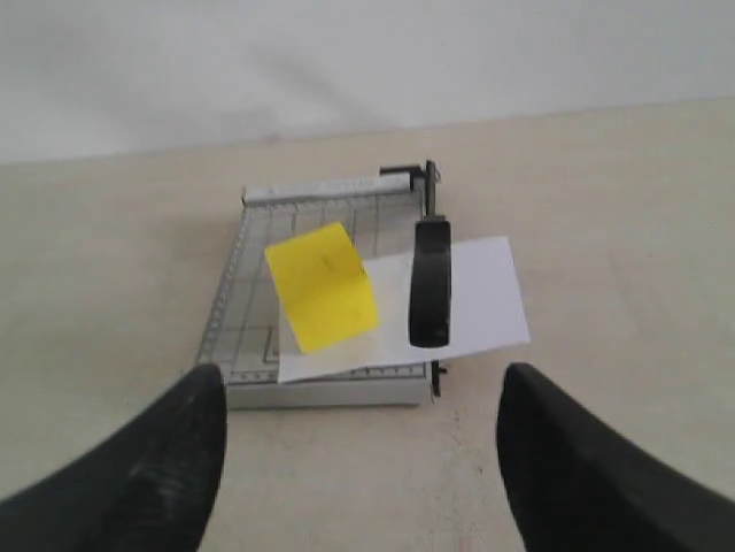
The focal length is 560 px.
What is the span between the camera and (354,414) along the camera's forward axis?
416mm

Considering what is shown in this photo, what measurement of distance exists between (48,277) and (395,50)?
427mm

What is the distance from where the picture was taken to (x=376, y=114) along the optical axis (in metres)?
0.654

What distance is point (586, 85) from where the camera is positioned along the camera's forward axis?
604 mm

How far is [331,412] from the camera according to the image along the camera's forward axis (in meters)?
0.420

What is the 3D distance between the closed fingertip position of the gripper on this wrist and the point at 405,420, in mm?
300

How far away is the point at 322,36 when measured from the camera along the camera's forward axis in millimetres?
588

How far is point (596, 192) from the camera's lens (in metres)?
0.533

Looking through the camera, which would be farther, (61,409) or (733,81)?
(733,81)

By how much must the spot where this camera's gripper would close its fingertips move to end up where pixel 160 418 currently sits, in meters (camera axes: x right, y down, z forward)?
(-0.032, -0.005, -0.029)

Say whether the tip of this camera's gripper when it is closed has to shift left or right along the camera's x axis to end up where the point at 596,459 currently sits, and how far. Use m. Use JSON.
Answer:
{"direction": "right", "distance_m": 0.033}

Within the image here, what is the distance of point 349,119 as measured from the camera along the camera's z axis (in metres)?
0.661

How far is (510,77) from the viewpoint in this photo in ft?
1.984

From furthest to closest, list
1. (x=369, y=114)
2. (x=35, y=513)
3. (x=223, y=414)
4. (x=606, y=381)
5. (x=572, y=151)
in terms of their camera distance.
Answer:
1. (x=369, y=114)
2. (x=572, y=151)
3. (x=606, y=381)
4. (x=223, y=414)
5. (x=35, y=513)

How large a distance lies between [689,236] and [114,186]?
2.009ft

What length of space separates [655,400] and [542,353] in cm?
7.8

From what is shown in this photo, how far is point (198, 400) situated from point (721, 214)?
51.6 cm

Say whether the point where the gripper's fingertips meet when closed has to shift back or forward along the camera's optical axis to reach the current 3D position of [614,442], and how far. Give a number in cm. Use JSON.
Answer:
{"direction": "back", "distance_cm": 3.3}

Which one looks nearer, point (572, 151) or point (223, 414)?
point (223, 414)

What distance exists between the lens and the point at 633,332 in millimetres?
423

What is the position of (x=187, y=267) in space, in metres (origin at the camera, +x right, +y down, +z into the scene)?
(-0.175, 0.015, 0.559)

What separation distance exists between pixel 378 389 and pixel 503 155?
12.41 inches

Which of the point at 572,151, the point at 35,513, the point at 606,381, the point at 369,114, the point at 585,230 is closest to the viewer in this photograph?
the point at 35,513

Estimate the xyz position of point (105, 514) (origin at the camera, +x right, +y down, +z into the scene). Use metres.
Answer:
(-0.030, 0.030, 0.066)

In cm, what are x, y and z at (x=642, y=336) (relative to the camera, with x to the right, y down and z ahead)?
(20.4, 6.2, 42.0)

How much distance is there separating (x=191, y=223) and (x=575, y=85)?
435 millimetres

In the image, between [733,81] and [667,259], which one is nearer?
[667,259]
